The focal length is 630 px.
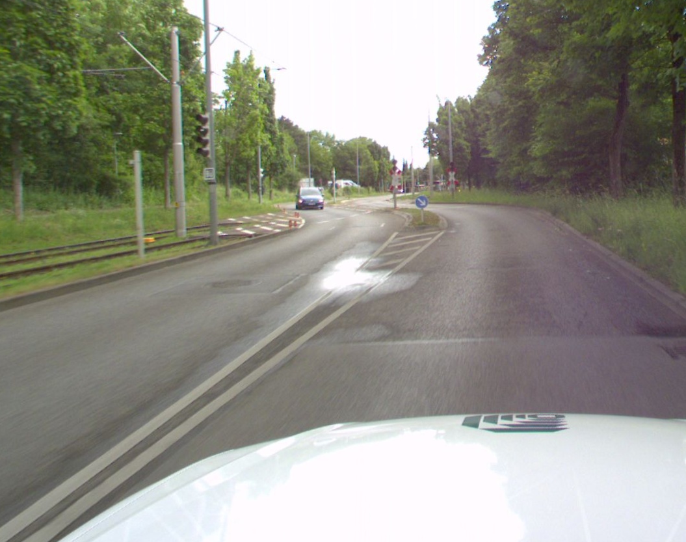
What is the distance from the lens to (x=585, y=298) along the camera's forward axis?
23.9 feet

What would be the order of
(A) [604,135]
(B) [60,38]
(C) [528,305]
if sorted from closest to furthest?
(C) [528,305], (A) [604,135], (B) [60,38]

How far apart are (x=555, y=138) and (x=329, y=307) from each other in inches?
754

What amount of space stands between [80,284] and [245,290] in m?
2.77

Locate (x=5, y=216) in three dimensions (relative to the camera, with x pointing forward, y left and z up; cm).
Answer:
(2501, 1092, 206)

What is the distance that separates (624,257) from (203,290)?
637 centimetres

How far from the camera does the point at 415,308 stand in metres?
7.51

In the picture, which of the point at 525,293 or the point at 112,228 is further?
the point at 112,228

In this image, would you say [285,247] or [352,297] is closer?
[352,297]

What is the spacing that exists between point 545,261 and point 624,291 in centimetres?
303

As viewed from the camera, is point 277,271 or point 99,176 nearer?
point 277,271

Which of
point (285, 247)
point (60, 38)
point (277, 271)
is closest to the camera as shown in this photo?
point (277, 271)

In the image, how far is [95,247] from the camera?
21.4 m

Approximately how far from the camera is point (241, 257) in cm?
1445

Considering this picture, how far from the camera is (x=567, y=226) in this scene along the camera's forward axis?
15.9 metres

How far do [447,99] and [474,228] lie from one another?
38491 mm

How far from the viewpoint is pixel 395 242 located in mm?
15676

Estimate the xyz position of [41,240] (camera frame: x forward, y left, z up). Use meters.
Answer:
(23.92, 9.36, 1.19)

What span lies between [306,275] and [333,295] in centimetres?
231

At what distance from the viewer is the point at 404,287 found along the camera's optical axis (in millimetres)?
9088

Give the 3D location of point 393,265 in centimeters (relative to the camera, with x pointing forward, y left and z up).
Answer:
(1145, -97, 9)

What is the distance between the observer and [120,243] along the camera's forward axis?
74.4 feet

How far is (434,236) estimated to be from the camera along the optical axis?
16.6m
